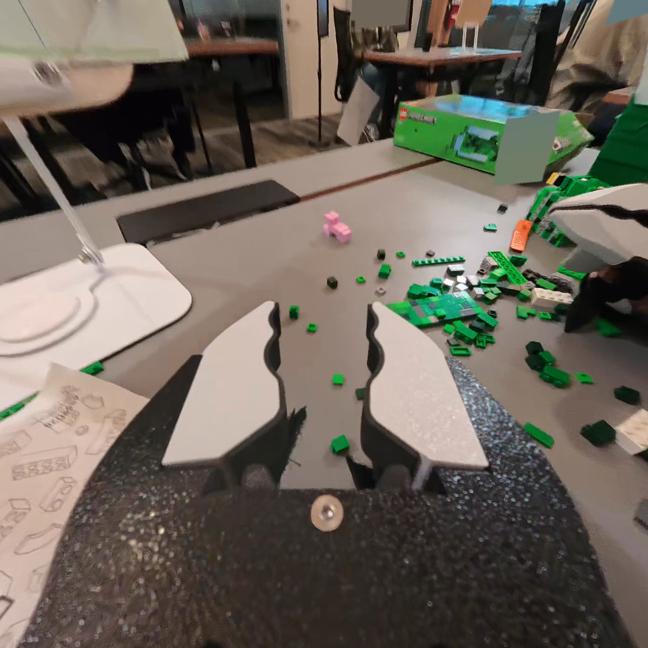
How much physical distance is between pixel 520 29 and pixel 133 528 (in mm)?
6153

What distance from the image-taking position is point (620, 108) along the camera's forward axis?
1493 mm

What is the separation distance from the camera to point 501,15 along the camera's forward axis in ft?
12.93

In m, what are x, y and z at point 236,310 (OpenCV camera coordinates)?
(-0.086, -0.013, 0.268)

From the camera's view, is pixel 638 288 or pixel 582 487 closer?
pixel 582 487

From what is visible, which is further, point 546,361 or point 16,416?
point 546,361

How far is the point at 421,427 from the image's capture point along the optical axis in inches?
2.73

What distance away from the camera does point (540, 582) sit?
42 millimetres

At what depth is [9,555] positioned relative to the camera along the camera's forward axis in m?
0.13

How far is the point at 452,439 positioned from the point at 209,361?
0.245ft

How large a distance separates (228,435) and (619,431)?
0.25m

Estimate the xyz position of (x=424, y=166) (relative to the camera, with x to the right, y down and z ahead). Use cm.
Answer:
(20.1, -31.7, 54.7)

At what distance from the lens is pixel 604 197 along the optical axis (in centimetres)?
19.1

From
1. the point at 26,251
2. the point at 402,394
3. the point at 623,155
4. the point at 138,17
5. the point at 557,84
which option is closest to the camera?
the point at 402,394

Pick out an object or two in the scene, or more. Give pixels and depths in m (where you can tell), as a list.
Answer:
- printed paper bag (45, 456): 0.164 m
- orange brick separator (520, 235): 0.357 m
- green set box (473, 133): 0.505 m
- green partly built model (568, 192)
- grey table (245, 266): 0.316 m
- green tiled plate (441, 308): 0.263 m

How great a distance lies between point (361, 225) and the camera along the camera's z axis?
0.38 metres

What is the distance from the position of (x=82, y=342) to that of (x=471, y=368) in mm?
330

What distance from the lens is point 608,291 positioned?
22.6 cm
